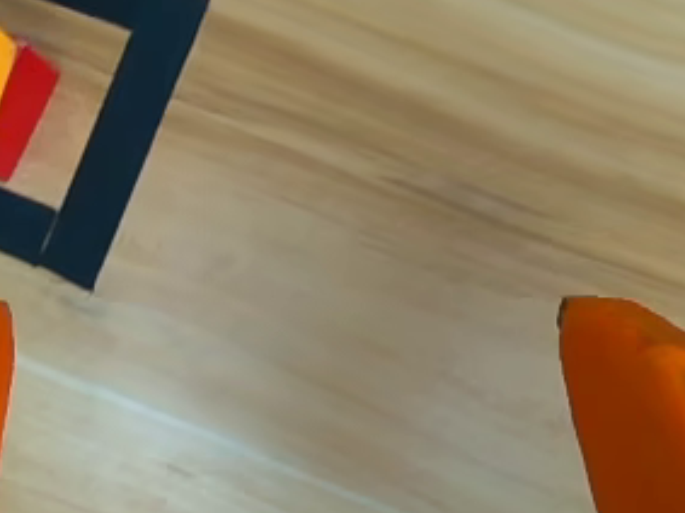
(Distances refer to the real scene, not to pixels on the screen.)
Input: How distant is the spot at (388, 6) from the spot at (640, 291)? Reply in plain English.
Output: Roughly 12.0 cm.
Input: Compute the depth of the spot at (662, 68) in camera coordinates. Reply in plain English.
Output: Its depth is about 30.8 cm.
Input: Distance from the spot at (325, 342) to the spot at (662, 68)? Reply in plain English.
Output: ~13.6 cm
Input: Checking: how far is the spot at (325, 342) from my camera right now? Reply in plain English.
Output: It's roughly 30.3 cm from the lens.
Input: How far is the spot at (83, 284) to the spot at (146, 427)? Reply in plain English.
Output: My estimate is 5.0 cm.
Input: What is the depth value of the spot at (83, 284)? Reply in plain English.
Output: The spot at (83, 284) sits about 30.1 cm away.
Input: distance camera the spot at (146, 427)
Reply in plain English.
Output: Roughly 30.0 cm.
